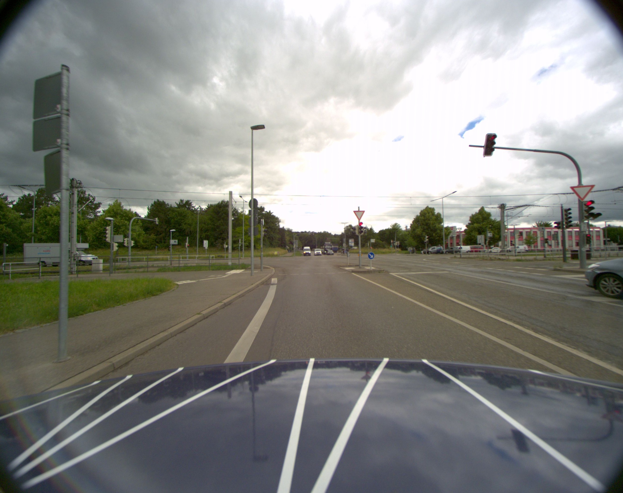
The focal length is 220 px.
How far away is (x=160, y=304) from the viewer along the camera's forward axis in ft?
22.0

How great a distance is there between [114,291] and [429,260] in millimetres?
25895

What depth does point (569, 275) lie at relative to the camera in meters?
9.68

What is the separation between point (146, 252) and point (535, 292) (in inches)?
2700

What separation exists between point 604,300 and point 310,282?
29.3ft

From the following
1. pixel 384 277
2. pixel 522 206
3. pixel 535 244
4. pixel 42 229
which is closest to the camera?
pixel 384 277

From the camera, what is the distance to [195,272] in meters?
16.4

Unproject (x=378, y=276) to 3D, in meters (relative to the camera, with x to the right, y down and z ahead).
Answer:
(3.46, 1.47, 11.45)

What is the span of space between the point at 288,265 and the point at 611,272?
20.2 metres

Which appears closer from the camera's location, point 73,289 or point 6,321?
point 6,321

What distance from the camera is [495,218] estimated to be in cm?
5848

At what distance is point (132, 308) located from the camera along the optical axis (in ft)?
20.5

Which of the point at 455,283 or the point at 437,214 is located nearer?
the point at 455,283

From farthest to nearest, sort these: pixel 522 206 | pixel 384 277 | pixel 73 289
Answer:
pixel 522 206
pixel 384 277
pixel 73 289

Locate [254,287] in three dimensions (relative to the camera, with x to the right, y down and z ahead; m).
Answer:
(-2.35, 1.54, 8.87)

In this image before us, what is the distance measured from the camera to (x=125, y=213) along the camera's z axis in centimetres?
3756

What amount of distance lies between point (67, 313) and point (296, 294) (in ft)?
19.0

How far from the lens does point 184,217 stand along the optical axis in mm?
63368

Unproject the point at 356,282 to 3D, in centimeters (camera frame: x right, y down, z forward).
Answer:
(198, 151, 1000)

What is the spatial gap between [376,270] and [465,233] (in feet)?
214

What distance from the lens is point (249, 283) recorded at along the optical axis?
955 centimetres

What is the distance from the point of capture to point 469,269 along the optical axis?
13.2m
